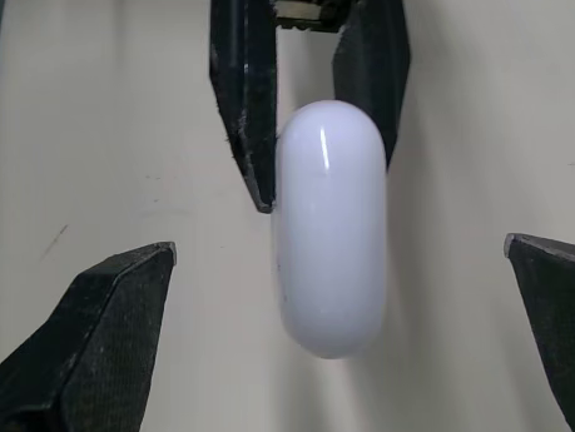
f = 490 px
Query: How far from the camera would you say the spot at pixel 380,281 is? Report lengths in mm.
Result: I'd estimate 95 millimetres.
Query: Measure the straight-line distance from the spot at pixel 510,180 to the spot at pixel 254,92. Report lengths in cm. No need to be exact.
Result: Best guess: 14 centimetres.
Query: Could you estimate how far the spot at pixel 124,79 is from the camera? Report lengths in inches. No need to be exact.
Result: The spot at pixel 124,79 sits about 9 inches away.
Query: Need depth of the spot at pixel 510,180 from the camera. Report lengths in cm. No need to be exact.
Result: Estimated at 20 centimetres.
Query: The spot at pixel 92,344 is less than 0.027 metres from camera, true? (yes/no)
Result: no
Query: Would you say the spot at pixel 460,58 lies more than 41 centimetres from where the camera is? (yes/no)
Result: no
